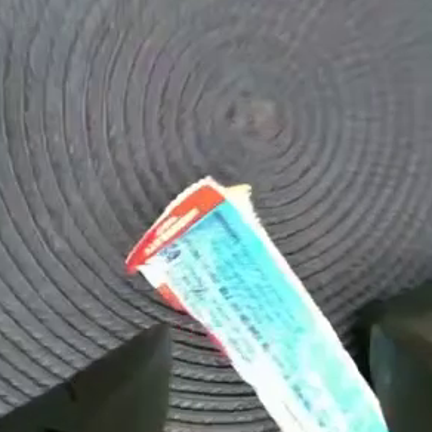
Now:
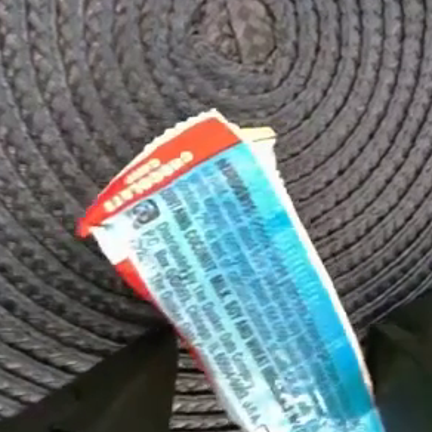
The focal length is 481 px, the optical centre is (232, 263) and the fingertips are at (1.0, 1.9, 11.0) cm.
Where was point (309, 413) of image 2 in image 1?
[299, 372]
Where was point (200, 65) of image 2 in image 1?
[232, 142]
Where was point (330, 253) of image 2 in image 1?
[321, 268]
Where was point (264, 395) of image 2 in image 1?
[266, 362]
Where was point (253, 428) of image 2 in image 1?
[260, 387]
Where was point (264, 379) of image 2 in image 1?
[263, 351]
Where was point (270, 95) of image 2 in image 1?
[277, 160]
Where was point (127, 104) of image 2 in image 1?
[185, 169]
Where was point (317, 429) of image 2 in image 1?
[306, 383]
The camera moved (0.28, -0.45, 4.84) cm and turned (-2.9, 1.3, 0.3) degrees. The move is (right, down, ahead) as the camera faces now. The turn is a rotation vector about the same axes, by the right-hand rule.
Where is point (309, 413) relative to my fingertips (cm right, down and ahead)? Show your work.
Match in image 1: (299, 372)
Lens distortion: small
With the camera's turn undone = (299, 372) rotated by (2.9, -1.3, -0.3) degrees = (288, 346)
Disparity in y = 346 - 413 = -67 px
Pixels from centre = 346 - 263 = 83 px
Depth = (focal length * move down - pixels from centre * move ahead) / disparity = (481 * (-0.45) - 83 * 4.84) / (-67) = (-216.45 - 401.72) / (-67) = -618.17 / (-67) = 9.2 cm
Right of the camera = (x - centre x) * depth / focal length = (309 - 232) * 9.2 / 481 = 1.5 cm
Down from the camera = (y - centre y) * depth / focal length = (413 - 263) * 9.2 / 481 = 2.9 cm
From the fingertips = (right, down, depth) - fingertips = (1.5, 2.9, 9.2) - (1.0, 1.9, 11.0) = (0.5, 1.0, -1.8) cm
Between the fingers? yes
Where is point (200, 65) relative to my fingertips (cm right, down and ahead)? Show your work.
Match in image 1: (232, 142)
Lens distortion: small
With the camera's turn undone = (232, 142) rotated by (2.9, -1.3, -0.3) degrees = (220, 116)
Disparity in y = 116 - 65 = 51 px
Pixels from centre = 116 - 263 = -147 px
Depth = (focal length * move down - pixels from centre * move ahead) / disparity = (481 * (-0.45) - (-147) * 4.84) / 51 = (-216.45 - (-711.48)) / 51 = 495.03 / 51 = 9.7 cm
Right of the camera = (x - centre x) * depth / focal length = (200 - 232) * 9.7 / 481 = -0.6 cm
Down from the camera = (y - centre y) * depth / focal length = (65 - 263) * 9.7 / 481 = -4.0 cm
From the fingertips = (right, down, depth) - fingertips = (-0.6, -4.0, 9.7) - (1.0, 1.9, 11.0) = (-1.6, -5.9, -1.3) cm
Between the fingers? no
